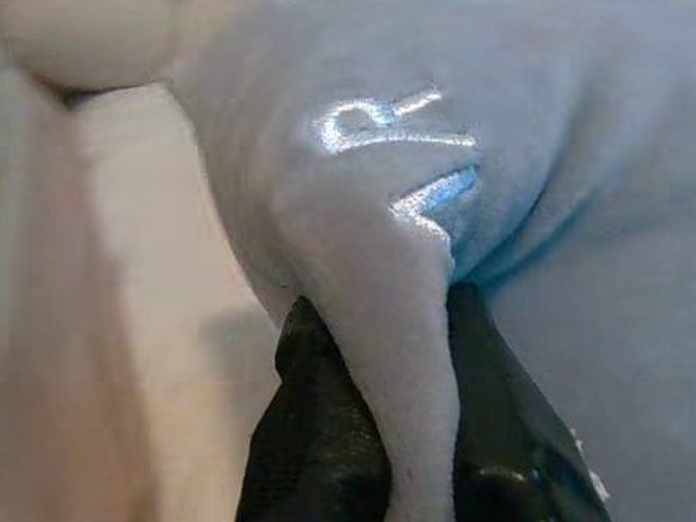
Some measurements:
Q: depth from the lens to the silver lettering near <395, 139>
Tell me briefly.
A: Somewhere near 8.5 centimetres.
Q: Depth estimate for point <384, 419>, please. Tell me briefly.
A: I'd say 6.2 centimetres.
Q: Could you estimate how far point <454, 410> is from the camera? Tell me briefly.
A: Roughly 6.0 centimetres from the viewpoint.
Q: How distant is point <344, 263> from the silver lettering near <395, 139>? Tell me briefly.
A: Just about 2.5 centimetres.
